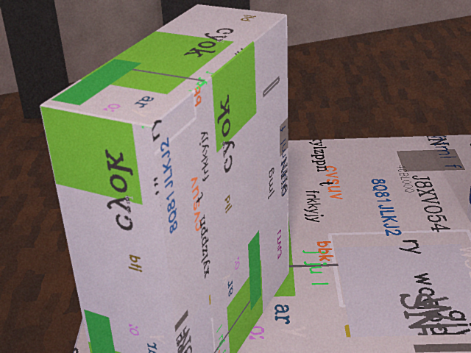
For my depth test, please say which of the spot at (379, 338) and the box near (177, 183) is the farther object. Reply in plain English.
The spot at (379, 338) sits farther back.
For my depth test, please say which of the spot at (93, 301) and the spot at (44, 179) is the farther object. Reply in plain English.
The spot at (44, 179) sits farther back.
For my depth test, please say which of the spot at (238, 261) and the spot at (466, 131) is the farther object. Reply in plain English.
The spot at (466, 131) sits farther back.
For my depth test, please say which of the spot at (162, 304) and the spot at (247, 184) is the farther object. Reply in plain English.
The spot at (247, 184) sits farther back.
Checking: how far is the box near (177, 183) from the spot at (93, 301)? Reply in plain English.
That's roughly 0.099 m.
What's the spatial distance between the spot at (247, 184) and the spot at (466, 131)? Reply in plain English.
Estimated: 1.905 m.
